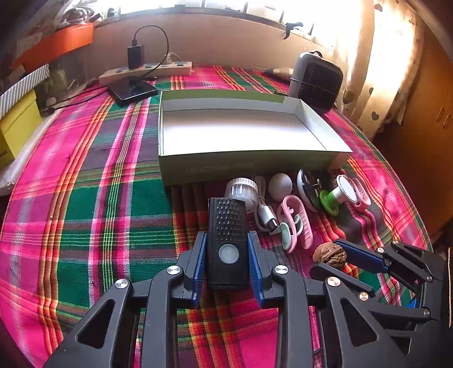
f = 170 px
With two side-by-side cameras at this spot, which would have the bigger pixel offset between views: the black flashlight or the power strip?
the black flashlight
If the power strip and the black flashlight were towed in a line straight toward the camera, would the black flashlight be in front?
yes
